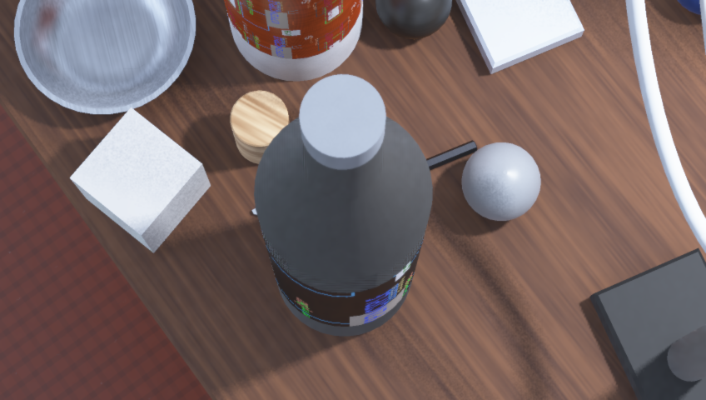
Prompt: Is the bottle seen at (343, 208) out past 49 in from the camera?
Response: No.

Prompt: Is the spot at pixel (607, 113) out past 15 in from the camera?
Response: Yes.

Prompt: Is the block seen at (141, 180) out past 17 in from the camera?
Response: Yes.

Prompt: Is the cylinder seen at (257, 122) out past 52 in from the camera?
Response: No.

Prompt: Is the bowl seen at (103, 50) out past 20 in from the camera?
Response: Yes.

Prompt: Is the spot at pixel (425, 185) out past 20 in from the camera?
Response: Yes.

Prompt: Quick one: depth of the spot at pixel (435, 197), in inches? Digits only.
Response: 31.3

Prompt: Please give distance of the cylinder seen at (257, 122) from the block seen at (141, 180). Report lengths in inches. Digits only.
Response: 2.7

